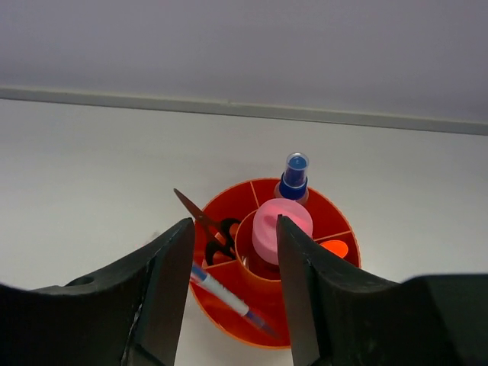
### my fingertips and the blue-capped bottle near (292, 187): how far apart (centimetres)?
Something like 10.3 centimetres.

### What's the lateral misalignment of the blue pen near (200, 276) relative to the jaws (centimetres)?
3.0 centimetres left, approximately.

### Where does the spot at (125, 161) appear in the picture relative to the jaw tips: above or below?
In the picture, the spot at (125, 161) is above the jaw tips.

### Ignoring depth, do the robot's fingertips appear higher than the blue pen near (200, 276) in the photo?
Yes.

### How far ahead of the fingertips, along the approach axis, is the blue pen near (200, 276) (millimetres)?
I'd say 16 millimetres.

